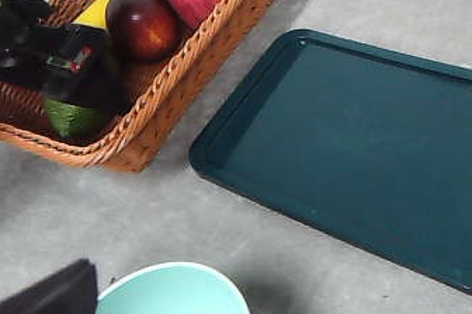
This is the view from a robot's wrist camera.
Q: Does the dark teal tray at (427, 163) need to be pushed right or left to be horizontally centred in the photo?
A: Left
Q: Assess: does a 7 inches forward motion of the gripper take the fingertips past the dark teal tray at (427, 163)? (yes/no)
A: No
